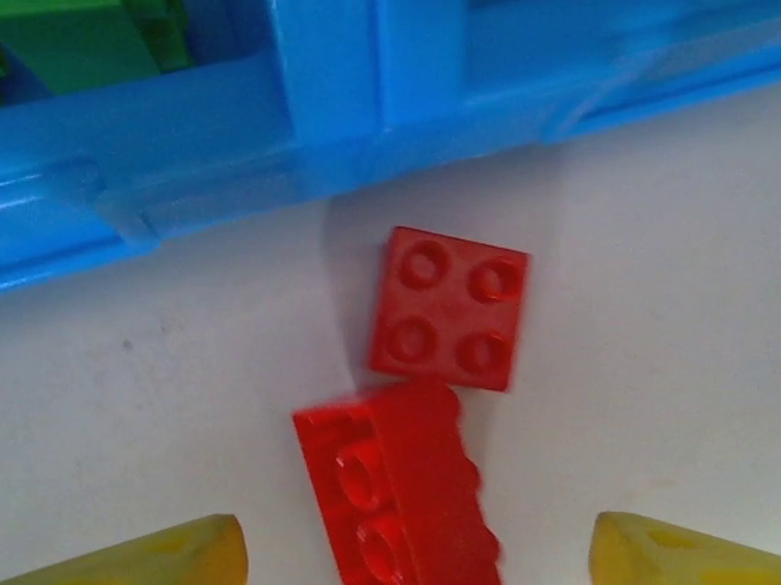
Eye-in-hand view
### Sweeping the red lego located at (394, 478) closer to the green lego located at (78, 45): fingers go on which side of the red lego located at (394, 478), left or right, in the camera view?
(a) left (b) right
b

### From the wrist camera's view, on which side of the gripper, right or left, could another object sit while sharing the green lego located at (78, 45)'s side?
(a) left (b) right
a

